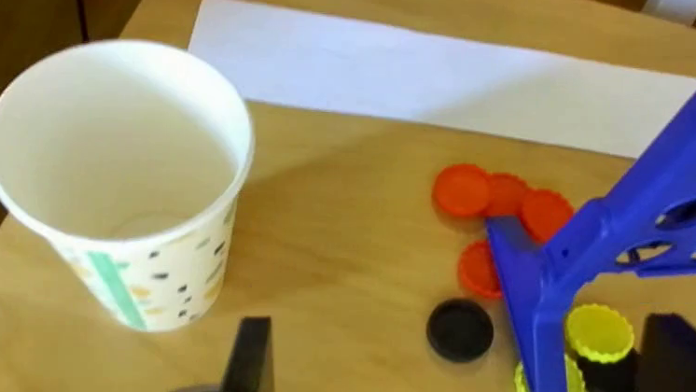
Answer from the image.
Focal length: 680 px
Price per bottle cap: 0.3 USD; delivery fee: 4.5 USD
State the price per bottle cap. 0.3 USD
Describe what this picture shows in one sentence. A patterned paper cup, a long white strip, a blue plastic object and several red, yellow and black discs are on a light wooden surface.
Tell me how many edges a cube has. A cube has 12 edges.
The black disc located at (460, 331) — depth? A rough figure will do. around 32 centimeters
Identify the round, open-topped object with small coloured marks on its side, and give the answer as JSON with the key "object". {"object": "paper cup"}
